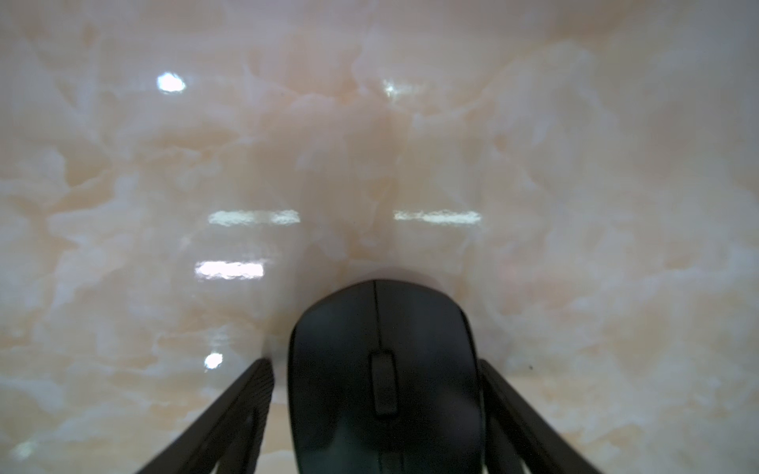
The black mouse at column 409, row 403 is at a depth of 74mm.
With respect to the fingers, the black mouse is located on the right.
